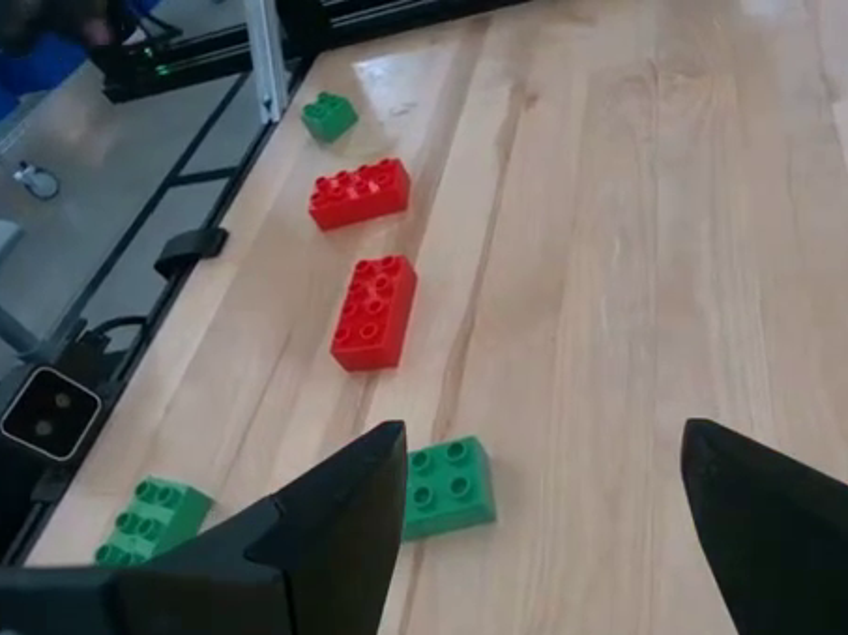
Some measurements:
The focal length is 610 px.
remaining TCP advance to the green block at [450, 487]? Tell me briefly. 11.0 cm more.
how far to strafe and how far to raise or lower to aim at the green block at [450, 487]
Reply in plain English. Needs 2.3 cm left and 8.4 cm down to point at the green block at [450, 487].
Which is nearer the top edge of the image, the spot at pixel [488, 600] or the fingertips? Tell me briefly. The fingertips are closer to the top edge than the spot at pixel [488, 600].
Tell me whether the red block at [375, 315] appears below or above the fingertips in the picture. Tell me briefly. In the picture, the red block at [375, 315] is above the fingertips.
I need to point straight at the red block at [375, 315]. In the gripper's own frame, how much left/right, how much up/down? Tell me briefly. The gripper should go 6.6 cm left and 4.3 cm down.
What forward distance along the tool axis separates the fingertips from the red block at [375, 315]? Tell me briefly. 20.5 cm from the fingertips.
